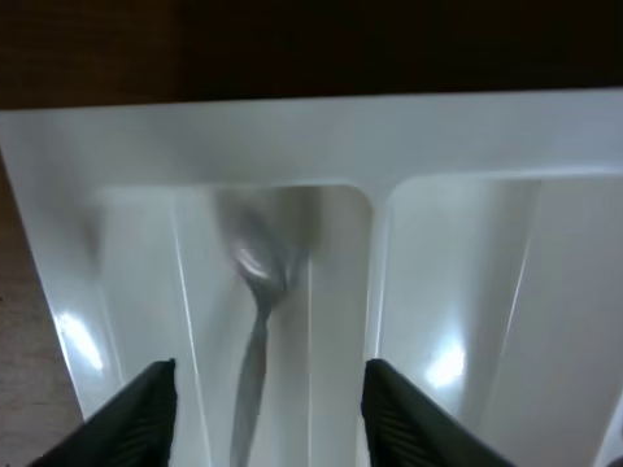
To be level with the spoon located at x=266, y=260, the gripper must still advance 75 millimetres.
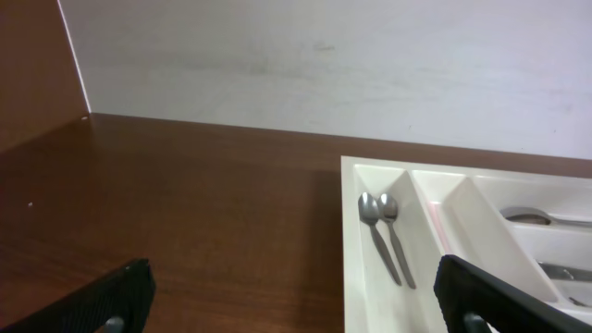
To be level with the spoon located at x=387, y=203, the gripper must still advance 270 millimetres.
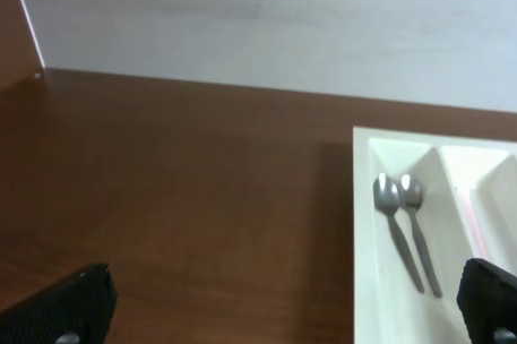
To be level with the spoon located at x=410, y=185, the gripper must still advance 274 millimetres.
